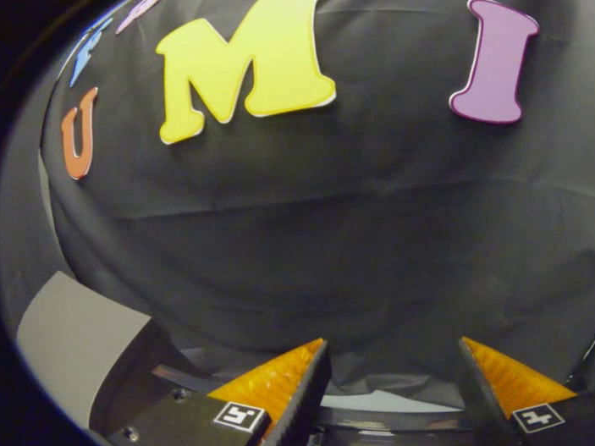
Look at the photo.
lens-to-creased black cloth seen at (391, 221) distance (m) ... 0.46
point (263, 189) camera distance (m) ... 0.51
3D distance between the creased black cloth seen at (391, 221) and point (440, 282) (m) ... 0.19
